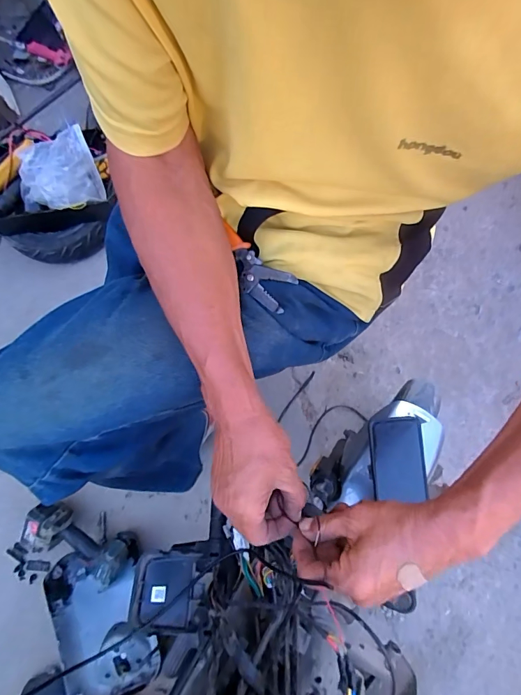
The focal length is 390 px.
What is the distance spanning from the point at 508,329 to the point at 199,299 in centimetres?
96.6

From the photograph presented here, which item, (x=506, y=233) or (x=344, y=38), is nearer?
(x=344, y=38)

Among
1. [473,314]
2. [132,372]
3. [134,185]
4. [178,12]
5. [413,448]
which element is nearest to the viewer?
[178,12]

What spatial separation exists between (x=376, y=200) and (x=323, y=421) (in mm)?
723

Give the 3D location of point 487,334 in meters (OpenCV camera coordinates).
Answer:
(0.597, -0.033, 1.022)

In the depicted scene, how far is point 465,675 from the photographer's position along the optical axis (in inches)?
34.01

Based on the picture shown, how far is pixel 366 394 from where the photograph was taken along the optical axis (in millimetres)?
1003

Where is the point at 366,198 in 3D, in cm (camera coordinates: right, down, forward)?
(9.0, -12.6, 33.2)

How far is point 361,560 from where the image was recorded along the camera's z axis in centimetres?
32.4

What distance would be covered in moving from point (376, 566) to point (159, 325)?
0.297 meters

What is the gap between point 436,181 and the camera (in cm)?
29.3

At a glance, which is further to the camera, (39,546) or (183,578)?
(39,546)

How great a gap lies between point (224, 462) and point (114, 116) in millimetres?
300

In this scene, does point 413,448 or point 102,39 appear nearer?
point 102,39

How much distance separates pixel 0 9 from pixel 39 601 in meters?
1.602

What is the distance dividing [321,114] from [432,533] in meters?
0.327

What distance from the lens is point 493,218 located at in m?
1.055

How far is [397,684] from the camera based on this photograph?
401 millimetres

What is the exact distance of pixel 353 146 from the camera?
0.894ft

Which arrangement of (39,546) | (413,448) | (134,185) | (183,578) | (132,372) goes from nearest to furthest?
(134,185), (132,372), (183,578), (413,448), (39,546)

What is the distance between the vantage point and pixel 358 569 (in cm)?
32.2

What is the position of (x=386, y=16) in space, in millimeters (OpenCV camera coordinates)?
(58, -153, 181)

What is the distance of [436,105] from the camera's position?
0.734 ft
